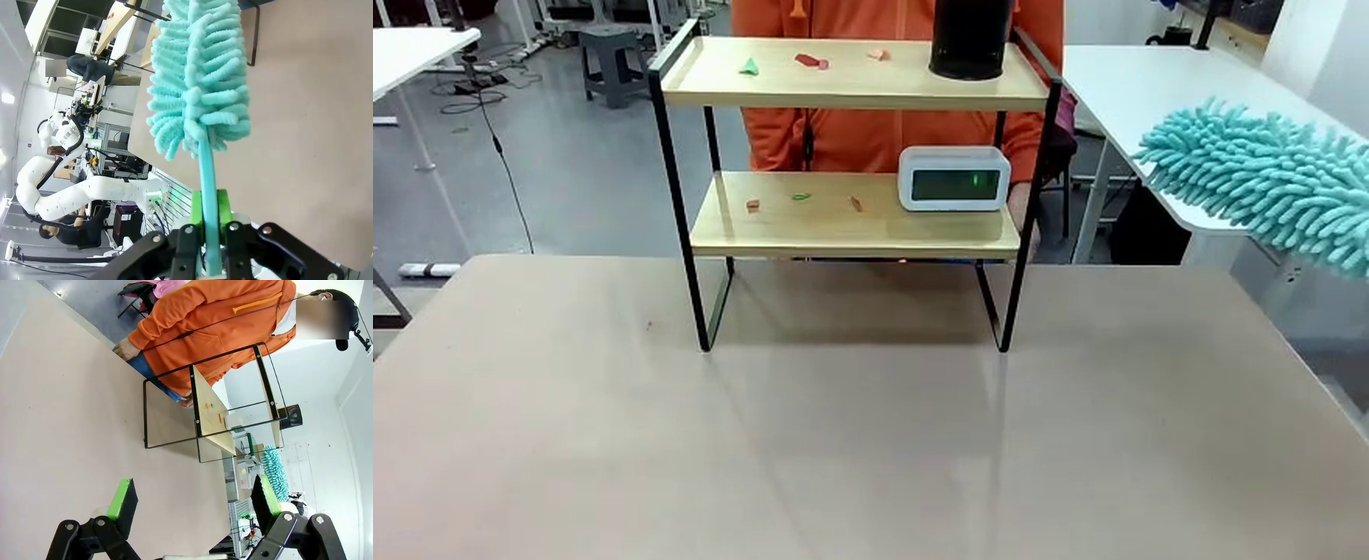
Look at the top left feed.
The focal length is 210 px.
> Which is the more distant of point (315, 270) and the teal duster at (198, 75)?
The teal duster at (198, 75).
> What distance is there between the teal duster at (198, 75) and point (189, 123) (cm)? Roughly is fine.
3 centimetres.
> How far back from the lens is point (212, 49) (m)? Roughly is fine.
0.14 metres.
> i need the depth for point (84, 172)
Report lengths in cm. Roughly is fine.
293 centimetres.
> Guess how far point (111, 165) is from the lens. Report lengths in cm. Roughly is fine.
263 centimetres.
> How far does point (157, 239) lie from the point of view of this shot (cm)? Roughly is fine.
10 centimetres.
